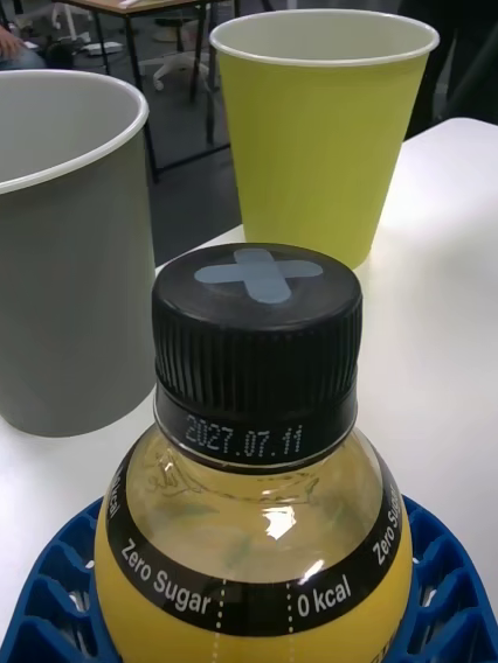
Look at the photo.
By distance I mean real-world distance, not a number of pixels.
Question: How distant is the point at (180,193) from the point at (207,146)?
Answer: 0.48 meters

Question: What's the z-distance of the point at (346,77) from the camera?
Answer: 0.36 meters

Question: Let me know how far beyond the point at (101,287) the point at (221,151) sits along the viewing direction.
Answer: 2.42 meters

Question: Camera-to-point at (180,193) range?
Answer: 2.40 meters

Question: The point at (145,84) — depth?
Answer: 3.58 meters

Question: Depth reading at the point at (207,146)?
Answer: 2.70 meters

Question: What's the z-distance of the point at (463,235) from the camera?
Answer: 0.59 meters

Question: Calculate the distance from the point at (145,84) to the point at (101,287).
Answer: 3.85 meters

